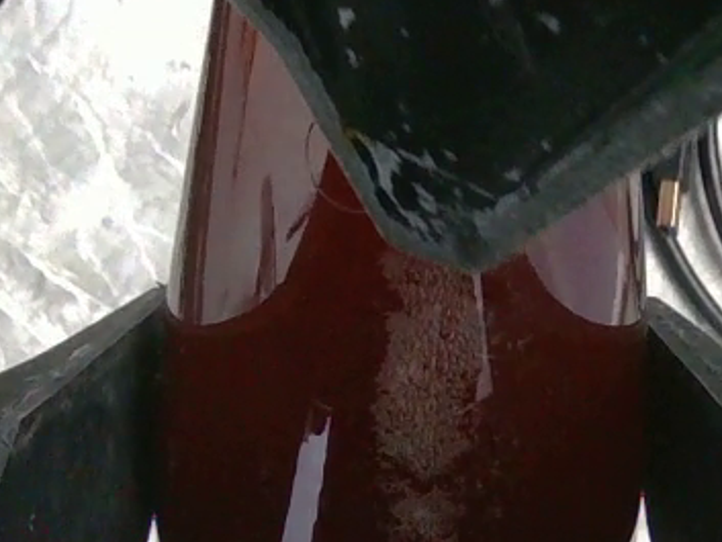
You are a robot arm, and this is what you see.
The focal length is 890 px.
[request] Work out how far the spot at pixel <340, 27> is from the spot at pixel <217, 309>.
(A) 5.2 centimeters (B) 9.1 centimeters
[reply] A
[request] How much extra depth does the spot at pixel <373, 502> have over the spot at pixel <426, 242>?
(A) 4.9 centimeters (B) 2.3 centimeters
[reply] B
[request] Report the depth value at the spot at pixel <217, 309>.
(A) 10.8 centimeters (B) 21.0 centimeters (C) 5.6 centimeters
[reply] A
